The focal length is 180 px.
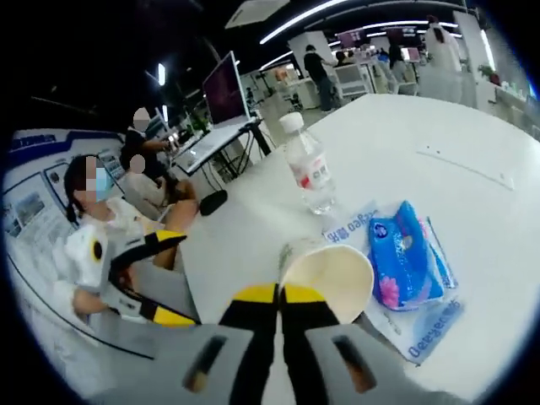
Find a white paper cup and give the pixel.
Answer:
(327, 274)

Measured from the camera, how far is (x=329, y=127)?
1.964 feet

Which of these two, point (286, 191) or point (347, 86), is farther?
point (347, 86)

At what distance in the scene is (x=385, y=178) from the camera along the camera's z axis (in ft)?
1.007

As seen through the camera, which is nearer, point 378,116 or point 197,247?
point 197,247

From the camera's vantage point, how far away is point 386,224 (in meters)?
0.206

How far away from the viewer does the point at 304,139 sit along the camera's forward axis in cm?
23.5

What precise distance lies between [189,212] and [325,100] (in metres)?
3.490

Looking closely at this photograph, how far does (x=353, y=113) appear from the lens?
2.063ft

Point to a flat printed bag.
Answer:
(426, 329)

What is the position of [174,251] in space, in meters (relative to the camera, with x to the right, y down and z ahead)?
(-0.304, 0.139, 0.446)

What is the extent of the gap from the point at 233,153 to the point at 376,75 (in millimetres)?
3360

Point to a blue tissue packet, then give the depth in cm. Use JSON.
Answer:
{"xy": [405, 253], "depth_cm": 16.5}

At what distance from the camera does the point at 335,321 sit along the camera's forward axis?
0.064 metres

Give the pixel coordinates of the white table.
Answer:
[472,135]

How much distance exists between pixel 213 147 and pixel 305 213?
0.318 m

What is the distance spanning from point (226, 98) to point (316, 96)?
3.759 metres

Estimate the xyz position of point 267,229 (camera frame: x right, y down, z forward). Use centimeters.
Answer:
(-2.0, 4.9, 34.4)

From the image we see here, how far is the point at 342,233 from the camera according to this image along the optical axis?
0.223m

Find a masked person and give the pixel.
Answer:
(94, 208)

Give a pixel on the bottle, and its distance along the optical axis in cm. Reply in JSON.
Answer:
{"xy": [308, 164], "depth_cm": 24.7}

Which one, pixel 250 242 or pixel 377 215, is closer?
pixel 377 215

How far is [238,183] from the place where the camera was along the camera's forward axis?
55.1 cm
